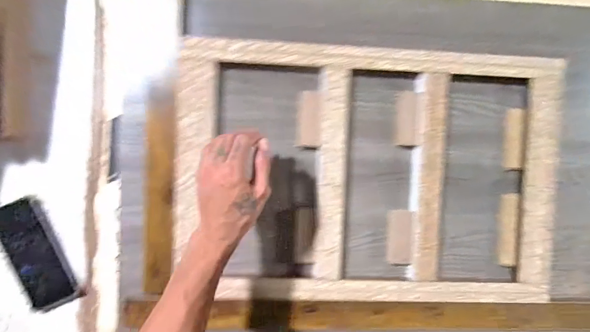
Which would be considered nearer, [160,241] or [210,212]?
[210,212]

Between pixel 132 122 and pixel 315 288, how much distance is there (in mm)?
362

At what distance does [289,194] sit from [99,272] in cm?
30.8

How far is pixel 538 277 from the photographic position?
51.6 centimetres

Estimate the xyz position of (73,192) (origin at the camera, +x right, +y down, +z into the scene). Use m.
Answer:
(-0.325, 0.039, 0.497)

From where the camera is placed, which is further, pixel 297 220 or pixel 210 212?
pixel 297 220

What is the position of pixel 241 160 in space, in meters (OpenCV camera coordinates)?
(-0.059, -0.006, 0.374)

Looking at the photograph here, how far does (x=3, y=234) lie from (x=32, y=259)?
53mm

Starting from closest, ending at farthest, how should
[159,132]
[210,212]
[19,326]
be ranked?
1. [210,212]
2. [159,132]
3. [19,326]

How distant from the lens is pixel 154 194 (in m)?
0.477

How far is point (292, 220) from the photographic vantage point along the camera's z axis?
50.3 cm

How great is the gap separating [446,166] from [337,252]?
8.14 inches

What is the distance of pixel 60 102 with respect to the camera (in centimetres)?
49.6

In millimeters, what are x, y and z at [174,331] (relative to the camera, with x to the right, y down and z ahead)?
(-118, 162, 332)

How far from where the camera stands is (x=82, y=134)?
497 millimetres

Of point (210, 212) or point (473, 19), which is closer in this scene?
point (210, 212)

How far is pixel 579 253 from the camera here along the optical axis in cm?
55.1

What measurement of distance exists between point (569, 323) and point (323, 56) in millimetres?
585

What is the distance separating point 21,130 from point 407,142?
1.799 feet

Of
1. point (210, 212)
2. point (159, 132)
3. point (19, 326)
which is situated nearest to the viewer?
point (210, 212)

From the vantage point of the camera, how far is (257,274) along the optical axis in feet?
1.635

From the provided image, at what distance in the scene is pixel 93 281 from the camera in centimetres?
50.7

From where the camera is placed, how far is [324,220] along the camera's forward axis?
50.0 centimetres
